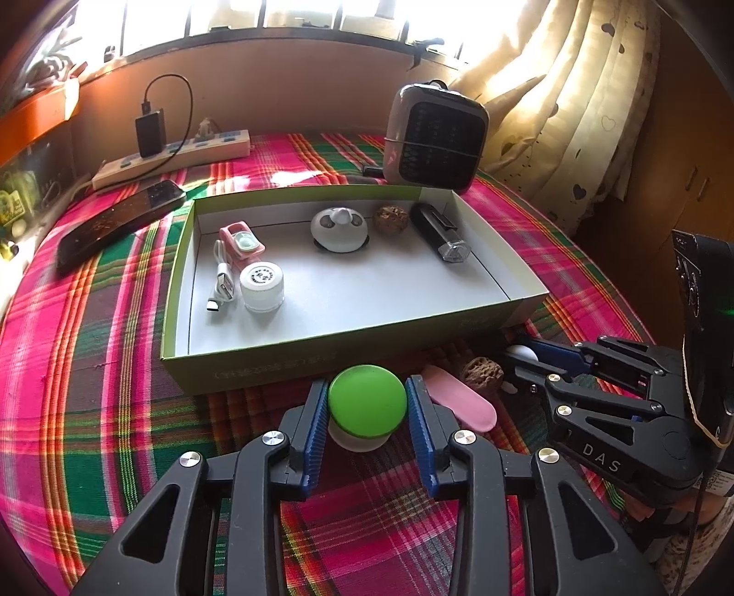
Is the point at x=401, y=260 less than 90 mm out from the lens? Yes or no?
Answer: No
Is the point at x=395, y=532 less than 50 mm out from the lens? Yes or no?
Answer: No
Is the point at x=255, y=195 less than 470 mm out from the lens? Yes or no?
Answer: Yes
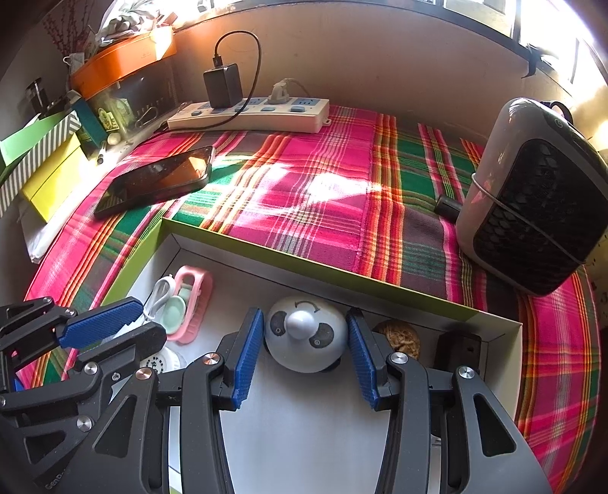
Is the point at x=182, y=253 less than 350 mm out from the lens? Yes or no?
Answer: Yes
Is the point at x=290, y=391 less than 200 mm out from the lens? Yes or no?
Answer: Yes
Is the point at x=277, y=125 less than 400 mm out from the lens? Yes or no?
Answer: Yes
